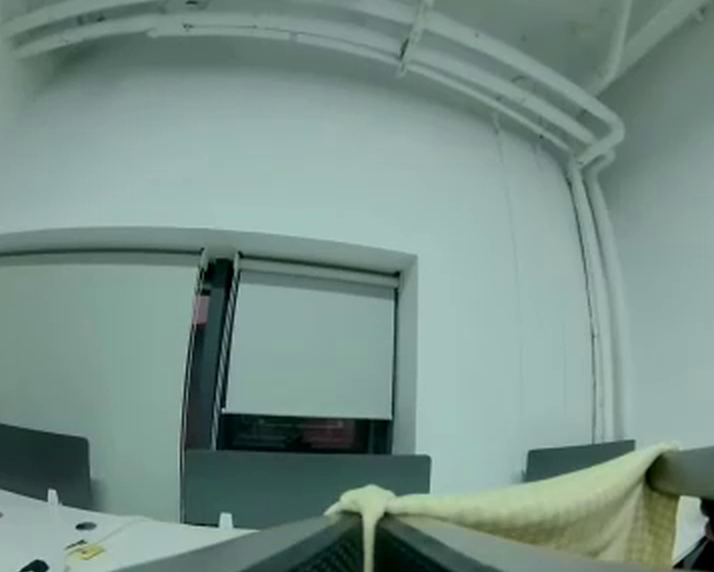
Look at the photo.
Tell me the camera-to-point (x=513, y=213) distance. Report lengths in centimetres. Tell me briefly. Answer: Approximately 147.6 centimeters.
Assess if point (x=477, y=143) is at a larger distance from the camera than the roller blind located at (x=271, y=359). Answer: yes
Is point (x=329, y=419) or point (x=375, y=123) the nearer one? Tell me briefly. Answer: Going with point (x=329, y=419).
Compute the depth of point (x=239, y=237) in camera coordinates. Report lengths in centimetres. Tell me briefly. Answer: Roughly 114.2 centimeters from the viewpoint.
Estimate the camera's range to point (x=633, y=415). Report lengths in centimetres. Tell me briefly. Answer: I'd say 116.7 centimeters.
